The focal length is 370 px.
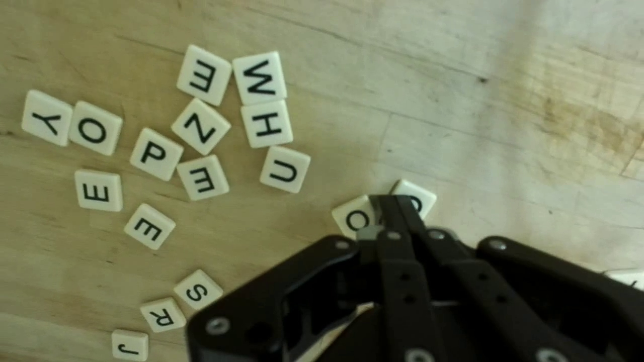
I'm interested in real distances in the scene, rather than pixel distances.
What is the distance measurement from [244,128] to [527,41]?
4.74 inches

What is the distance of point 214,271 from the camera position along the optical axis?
19.2 centimetres

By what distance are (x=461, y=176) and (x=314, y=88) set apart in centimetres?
7.7

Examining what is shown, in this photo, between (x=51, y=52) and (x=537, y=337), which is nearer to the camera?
(x=537, y=337)

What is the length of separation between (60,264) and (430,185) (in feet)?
0.630

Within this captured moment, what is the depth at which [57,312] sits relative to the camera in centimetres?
20.5

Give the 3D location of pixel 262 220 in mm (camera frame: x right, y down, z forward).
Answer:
(-30, 19, 180)

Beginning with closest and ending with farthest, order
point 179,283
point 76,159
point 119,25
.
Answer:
1. point 119,25
2. point 76,159
3. point 179,283

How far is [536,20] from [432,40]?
0.039 meters

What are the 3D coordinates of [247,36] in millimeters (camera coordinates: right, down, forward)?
(-31, -58, 147)

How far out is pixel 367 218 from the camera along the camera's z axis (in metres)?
0.178

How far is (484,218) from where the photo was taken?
177 mm

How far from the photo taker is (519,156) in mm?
165

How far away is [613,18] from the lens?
142mm

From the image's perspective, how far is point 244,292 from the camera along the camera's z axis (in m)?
0.097

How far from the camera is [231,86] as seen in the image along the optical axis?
154 millimetres

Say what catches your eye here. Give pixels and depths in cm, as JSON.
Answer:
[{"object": "half-hidden tile", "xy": [422, 196], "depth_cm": 17.3}, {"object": "table", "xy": [503, 156], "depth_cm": 16.5}]

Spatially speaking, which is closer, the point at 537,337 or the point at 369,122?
the point at 537,337
